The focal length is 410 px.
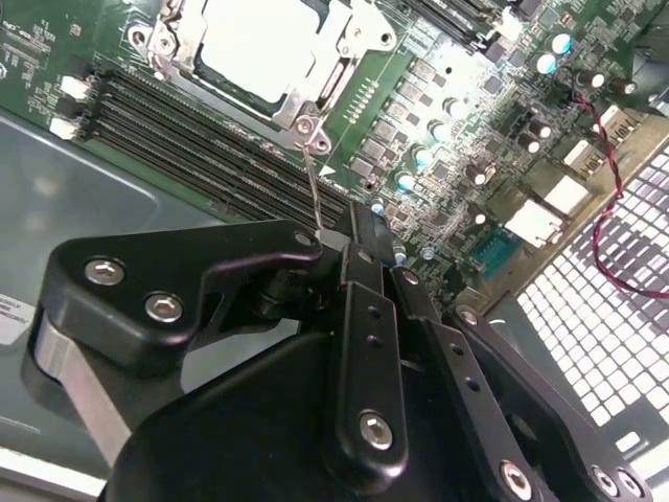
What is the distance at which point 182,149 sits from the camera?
208 millimetres

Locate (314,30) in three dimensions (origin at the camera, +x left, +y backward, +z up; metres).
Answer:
(0.008, -0.177, 0.094)

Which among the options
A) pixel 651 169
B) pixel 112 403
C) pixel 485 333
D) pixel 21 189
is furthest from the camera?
pixel 21 189

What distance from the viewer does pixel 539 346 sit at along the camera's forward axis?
0.18 metres

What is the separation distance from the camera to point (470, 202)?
0.732 ft

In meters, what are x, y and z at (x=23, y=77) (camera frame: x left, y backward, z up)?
(0.146, -0.193, 0.081)

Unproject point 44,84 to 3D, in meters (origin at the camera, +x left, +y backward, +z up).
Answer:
(0.137, -0.195, 0.078)

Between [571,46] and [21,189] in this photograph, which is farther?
[21,189]

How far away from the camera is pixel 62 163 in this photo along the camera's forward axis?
0.668 feet

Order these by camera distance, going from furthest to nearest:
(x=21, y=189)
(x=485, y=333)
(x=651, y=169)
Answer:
(x=21, y=189) > (x=651, y=169) > (x=485, y=333)

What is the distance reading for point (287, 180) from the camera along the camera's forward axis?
0.708 feet

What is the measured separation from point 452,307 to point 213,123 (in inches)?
5.75

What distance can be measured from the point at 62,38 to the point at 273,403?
0.665 ft

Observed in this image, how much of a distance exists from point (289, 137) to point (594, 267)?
0.492 ft

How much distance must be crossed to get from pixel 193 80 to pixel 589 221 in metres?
0.19

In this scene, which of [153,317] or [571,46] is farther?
[571,46]

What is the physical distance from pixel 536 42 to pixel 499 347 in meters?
0.15

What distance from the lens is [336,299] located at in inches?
3.94

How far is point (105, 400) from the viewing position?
63mm

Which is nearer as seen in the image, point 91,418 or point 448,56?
point 91,418

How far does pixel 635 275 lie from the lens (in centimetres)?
15.5

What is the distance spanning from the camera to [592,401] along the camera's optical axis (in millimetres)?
149

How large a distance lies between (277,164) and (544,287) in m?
0.14
